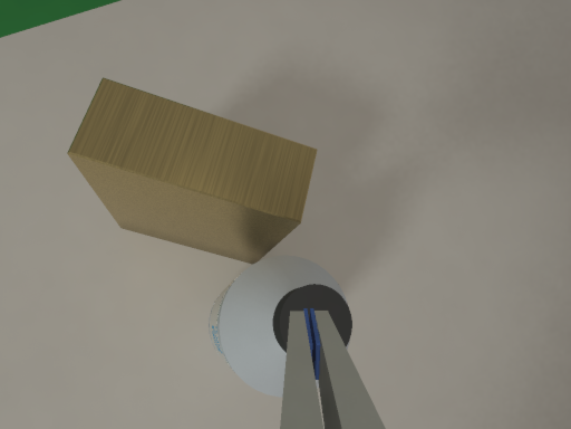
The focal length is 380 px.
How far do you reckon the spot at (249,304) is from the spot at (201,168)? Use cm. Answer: 7 cm
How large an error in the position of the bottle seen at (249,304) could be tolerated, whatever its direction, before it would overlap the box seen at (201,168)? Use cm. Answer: 1 cm
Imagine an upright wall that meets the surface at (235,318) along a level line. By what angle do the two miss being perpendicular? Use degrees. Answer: 55°
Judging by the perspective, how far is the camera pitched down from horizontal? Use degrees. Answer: 69°
